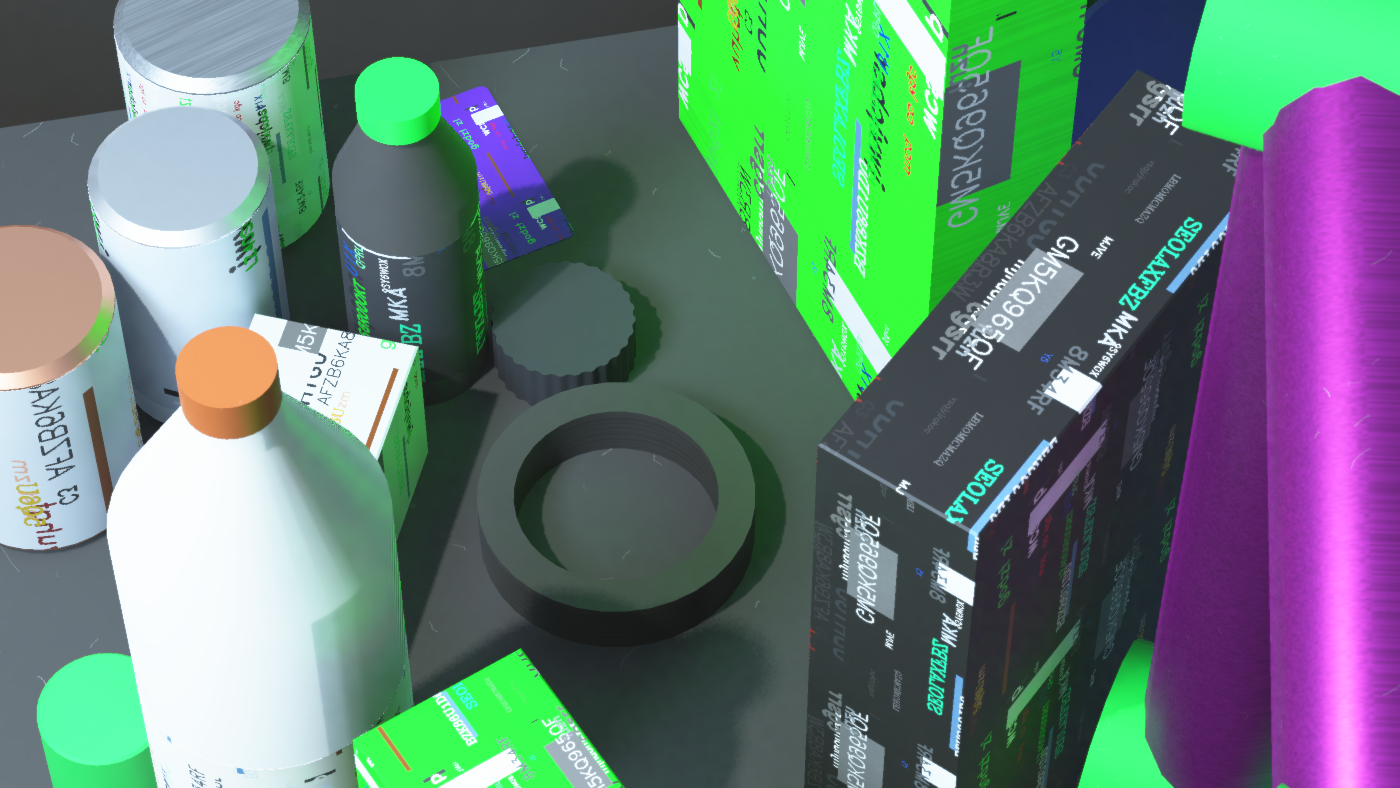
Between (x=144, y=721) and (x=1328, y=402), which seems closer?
(x=1328, y=402)

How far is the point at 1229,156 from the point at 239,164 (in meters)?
0.39

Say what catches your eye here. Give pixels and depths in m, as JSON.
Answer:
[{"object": "bottle", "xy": [412, 228], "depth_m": 1.523}, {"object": "can", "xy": [184, 237], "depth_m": 1.507}]

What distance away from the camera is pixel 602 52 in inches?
67.54

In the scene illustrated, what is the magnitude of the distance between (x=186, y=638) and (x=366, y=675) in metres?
0.07

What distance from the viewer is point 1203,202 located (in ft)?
4.29

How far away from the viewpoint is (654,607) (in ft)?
5.02

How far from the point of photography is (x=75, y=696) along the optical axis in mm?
1431

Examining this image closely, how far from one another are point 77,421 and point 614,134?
11.13 inches

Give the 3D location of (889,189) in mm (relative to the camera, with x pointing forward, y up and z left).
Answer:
(1482, 72, -67)

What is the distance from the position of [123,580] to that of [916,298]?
342 millimetres

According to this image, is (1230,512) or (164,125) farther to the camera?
(164,125)

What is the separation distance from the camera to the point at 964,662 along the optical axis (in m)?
1.29

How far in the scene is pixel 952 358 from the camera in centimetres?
127.2

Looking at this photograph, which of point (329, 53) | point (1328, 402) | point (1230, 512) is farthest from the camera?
point (329, 53)

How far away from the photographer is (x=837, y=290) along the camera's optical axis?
5.188ft

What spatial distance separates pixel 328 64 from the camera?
7.071ft

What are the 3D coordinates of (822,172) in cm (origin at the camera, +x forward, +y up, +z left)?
(154.6, 8.1, -4.5)
